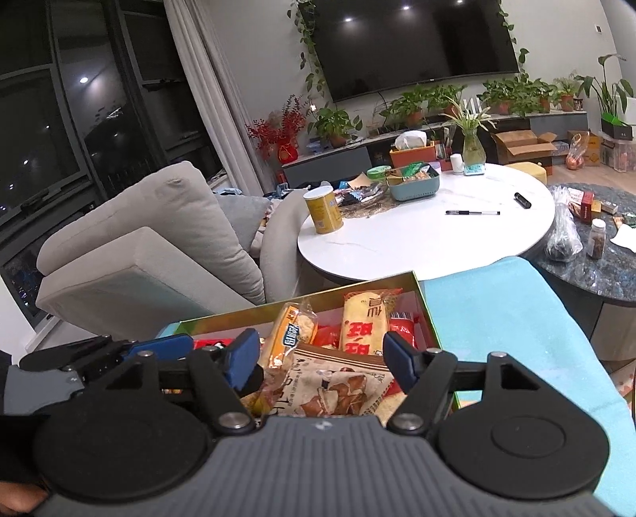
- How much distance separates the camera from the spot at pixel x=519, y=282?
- 0.289 m
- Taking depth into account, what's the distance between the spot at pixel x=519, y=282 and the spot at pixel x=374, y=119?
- 2.081 m
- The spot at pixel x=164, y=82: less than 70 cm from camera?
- No
